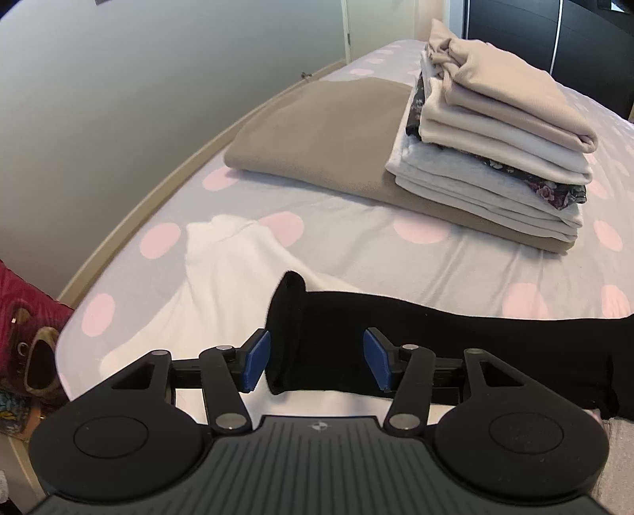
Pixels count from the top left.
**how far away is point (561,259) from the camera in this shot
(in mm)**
299 millimetres.

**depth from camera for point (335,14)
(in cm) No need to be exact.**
155 centimetres.

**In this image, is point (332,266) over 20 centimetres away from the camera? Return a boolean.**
True

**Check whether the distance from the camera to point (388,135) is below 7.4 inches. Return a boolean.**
False

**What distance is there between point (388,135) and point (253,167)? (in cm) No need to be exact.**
20 centimetres.

